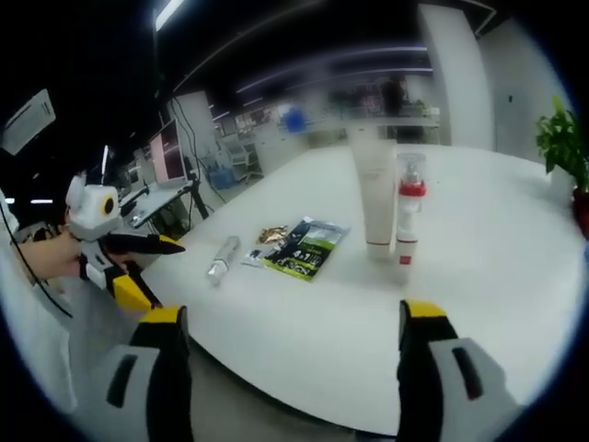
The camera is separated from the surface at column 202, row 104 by 152 in.
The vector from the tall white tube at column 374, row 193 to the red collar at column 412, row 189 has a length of 2 in.
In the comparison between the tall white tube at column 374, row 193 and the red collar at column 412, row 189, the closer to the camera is the red collar.
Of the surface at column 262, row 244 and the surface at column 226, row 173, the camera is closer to the surface at column 262, row 244.
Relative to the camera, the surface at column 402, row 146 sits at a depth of 33 in.
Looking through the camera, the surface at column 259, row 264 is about 14 in away.
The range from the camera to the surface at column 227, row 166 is 139 in.
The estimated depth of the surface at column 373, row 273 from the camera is 11 in.
